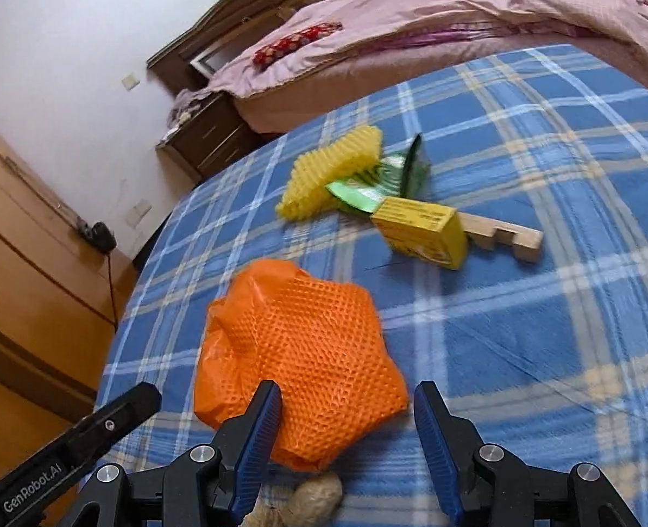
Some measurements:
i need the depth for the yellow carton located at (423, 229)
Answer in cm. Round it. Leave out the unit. 14
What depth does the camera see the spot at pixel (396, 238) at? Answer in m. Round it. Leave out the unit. 0.16
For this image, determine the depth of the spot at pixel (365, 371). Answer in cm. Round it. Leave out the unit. 12
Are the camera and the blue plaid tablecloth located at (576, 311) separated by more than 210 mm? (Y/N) N
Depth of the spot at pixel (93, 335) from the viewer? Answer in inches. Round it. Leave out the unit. 28
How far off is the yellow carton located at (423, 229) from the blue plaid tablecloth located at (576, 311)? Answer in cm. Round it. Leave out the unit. 7
